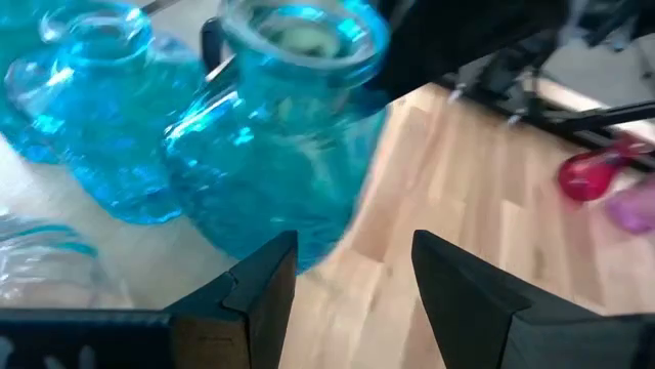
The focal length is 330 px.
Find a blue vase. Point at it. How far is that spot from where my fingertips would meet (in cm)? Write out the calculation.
Where the fingertips would meet: pixel (360, 245), depth: about 11.0 cm
Blue vase: pixel (105, 87), depth: about 12.2 cm
Forward = object depth - fingertip depth = 12.2 - 11.0 = 1.2 cm
Right of the fingertips: about -9.3 cm
Down from the fingertips: about -5.6 cm
Distance = sqrt(forward^2 + right^2 + down^2) = sqrt(1.2^2 + (-9.3)^2 + (-5.6)^2) = 10.9 cm
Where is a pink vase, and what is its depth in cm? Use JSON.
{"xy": [630, 204], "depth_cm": 45.9}
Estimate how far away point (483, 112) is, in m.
0.572
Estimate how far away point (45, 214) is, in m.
0.170
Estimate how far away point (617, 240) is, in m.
0.457
